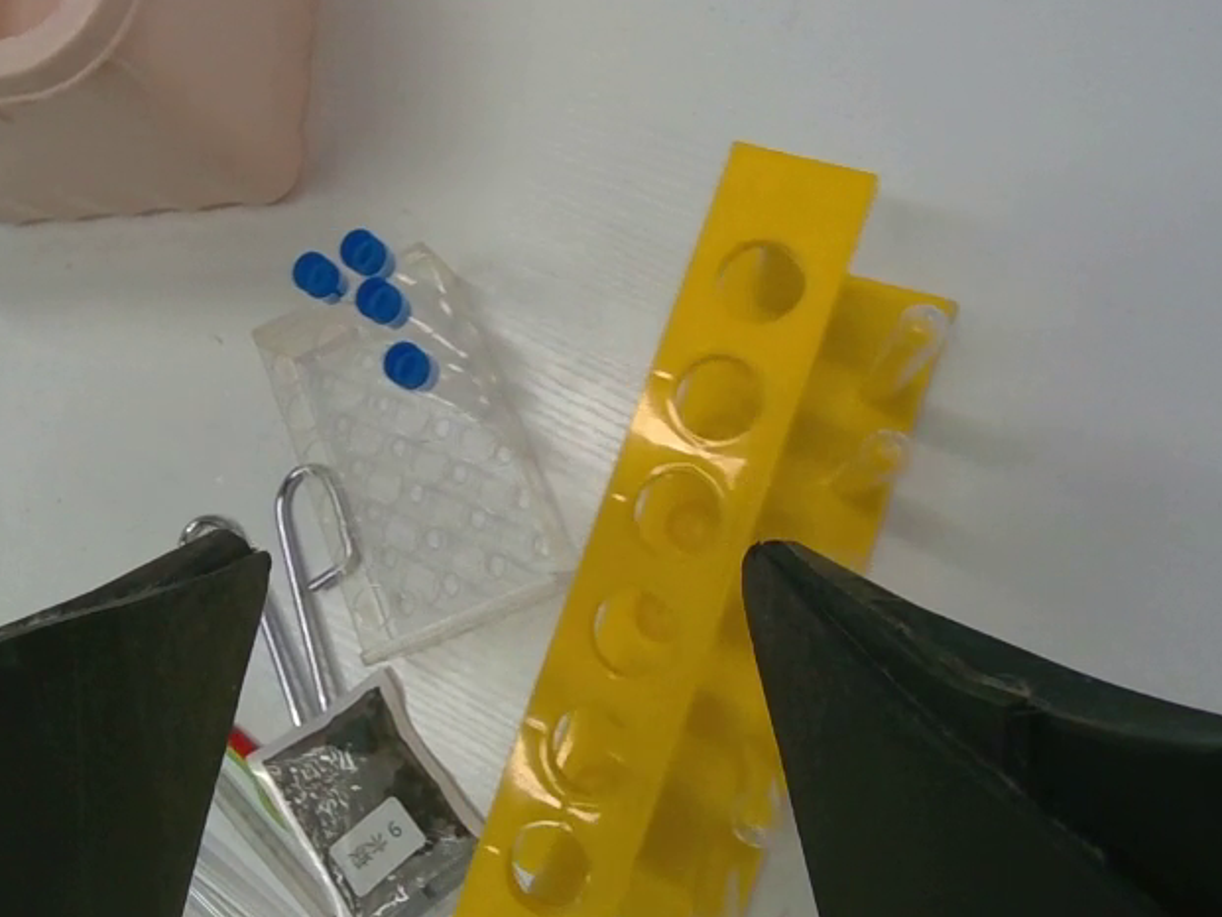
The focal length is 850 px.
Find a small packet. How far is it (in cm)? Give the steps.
Position in the image: (388, 825)
Edges: (315, 854), (448, 773)
Size in pixels = sqrt((448 - 315)^2 + (854 - 773)^2) = 156 px
Physical size ≈ 5.3 cm
Depth = focal length * physical size / size in pixels = 850 * 5.3 / 156 = 28.9 cm
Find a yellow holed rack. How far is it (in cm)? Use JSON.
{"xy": [638, 805], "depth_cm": 20.8}
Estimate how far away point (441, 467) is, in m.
0.328
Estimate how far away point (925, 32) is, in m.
0.304
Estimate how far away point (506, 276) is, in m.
0.333
